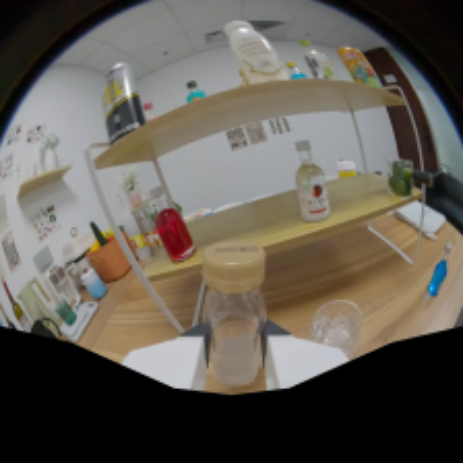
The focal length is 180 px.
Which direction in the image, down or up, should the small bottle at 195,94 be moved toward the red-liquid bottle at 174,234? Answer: down
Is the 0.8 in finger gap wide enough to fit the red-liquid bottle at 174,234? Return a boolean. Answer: false
